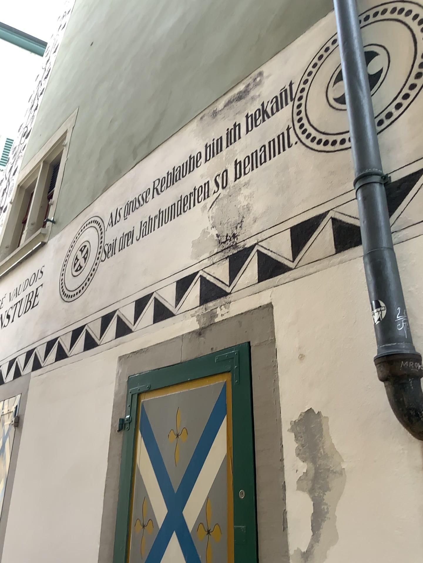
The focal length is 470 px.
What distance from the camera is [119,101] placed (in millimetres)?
4383

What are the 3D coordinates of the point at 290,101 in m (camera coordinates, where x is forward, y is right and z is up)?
(2.35, 0.40, 0.88)

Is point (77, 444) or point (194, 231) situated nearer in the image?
point (194, 231)

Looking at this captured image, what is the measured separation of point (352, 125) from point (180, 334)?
1307 mm

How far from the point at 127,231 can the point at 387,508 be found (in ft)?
7.74

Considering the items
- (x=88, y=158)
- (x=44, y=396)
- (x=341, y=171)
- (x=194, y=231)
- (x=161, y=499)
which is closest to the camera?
(x=341, y=171)

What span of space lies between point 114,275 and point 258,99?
57.9 inches

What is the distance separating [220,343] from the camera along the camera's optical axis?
2215 millimetres

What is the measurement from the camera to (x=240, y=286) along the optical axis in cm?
221

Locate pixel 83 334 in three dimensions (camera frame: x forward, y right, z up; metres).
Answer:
(3.28, -0.89, -0.41)

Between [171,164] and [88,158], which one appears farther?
[88,158]

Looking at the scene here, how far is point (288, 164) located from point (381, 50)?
0.60 metres

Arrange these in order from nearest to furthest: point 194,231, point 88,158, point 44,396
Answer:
point 194,231, point 44,396, point 88,158

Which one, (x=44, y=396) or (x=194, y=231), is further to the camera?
(x=44, y=396)

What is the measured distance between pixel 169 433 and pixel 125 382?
55 cm

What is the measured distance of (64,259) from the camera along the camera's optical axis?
4031 millimetres

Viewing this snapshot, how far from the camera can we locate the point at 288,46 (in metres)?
2.50

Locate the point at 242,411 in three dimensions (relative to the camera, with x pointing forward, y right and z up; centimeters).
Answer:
(197, 13, -57)

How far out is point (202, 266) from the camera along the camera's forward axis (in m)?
2.48

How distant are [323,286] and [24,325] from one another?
3.41m

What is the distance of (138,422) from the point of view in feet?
8.05

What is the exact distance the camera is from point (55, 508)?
9.39ft

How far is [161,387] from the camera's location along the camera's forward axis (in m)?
2.46
